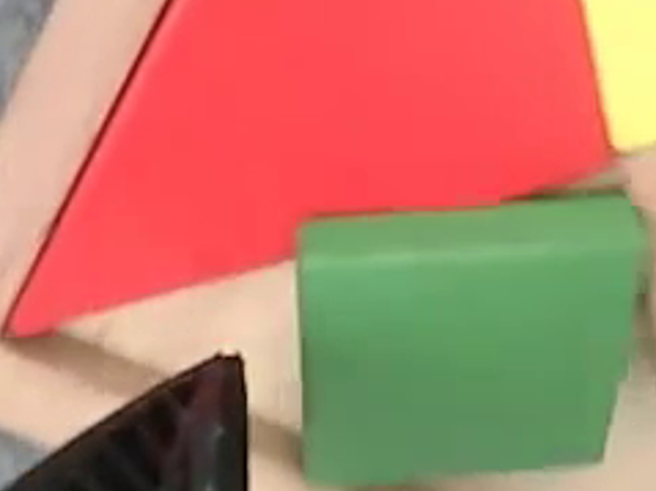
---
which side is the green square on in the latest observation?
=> Right
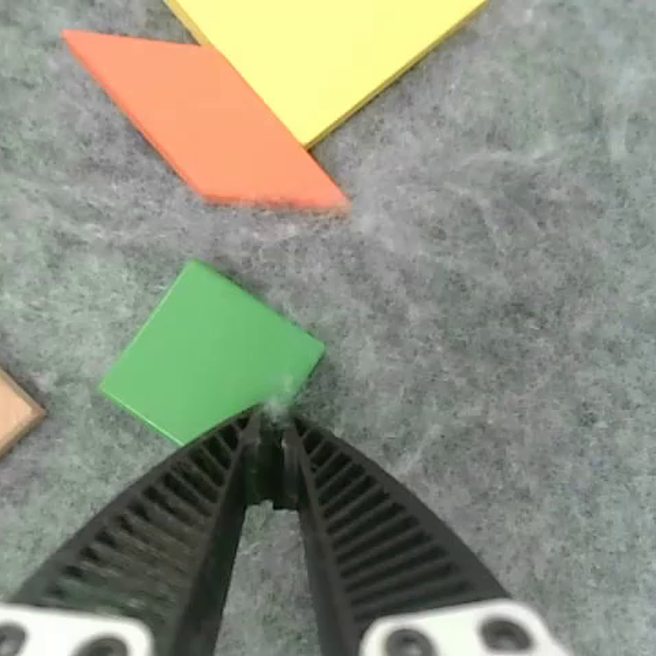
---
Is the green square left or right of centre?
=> Left
